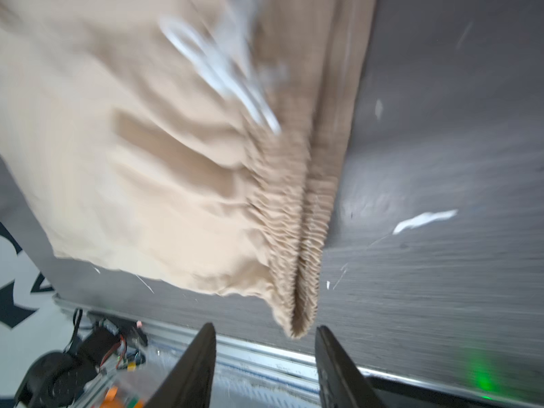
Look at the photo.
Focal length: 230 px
Find the depth of pixel (121, 268). No need to be exact. Tell me briefly. It's 13 inches away.
Could you estimate how much farther pixel (132, 244) is from the camera than pixel (332, 56)? No need to be exact. Tell me briefly. The gap is 6 inches.
What depth would a depth sensor at the camera report for pixel (117, 226)? No need to be exact. Tell me briefly. Looks like 11 inches.
Does pixel (359, 57) sit beyond the 10 inches mark from the camera? no
Give me the range from the camera to pixel (394, 230). No need to be exact. Tell me briefly. Around 6 inches.
Distance between pixel (332, 56) and pixel (225, 256) please
No need to be exact. Tell me briefly. About 7 inches, straight-line.
distance camera pixel (225, 256)
No need to be exact. Tell me briefly. Estimated at 9 inches.
